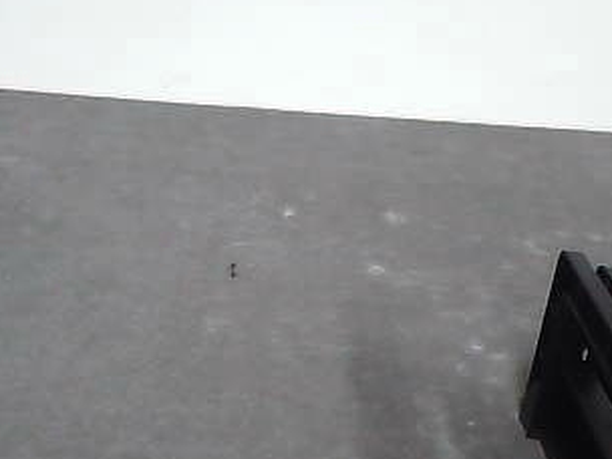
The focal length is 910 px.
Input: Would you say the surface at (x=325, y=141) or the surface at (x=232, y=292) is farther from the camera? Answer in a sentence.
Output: The surface at (x=325, y=141) is further away.
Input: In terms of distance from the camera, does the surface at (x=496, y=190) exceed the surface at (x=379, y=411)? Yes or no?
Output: Yes
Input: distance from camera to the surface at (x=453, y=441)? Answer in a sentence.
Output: It's about 0.361 m away.
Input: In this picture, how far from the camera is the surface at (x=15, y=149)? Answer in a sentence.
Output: It's 0.619 m away.
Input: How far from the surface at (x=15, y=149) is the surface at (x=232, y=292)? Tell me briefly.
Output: Somewhere around 0.241 m.
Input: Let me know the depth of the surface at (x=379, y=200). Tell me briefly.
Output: Looks like 0.586 m.
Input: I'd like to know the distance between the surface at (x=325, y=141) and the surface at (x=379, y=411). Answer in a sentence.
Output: It comes to 0.337 m.
